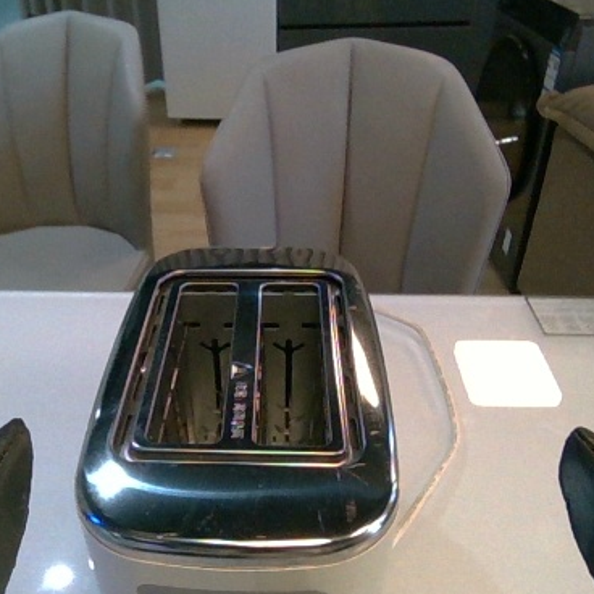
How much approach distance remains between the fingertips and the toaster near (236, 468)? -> Approx. 0.139m.
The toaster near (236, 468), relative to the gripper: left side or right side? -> Left.
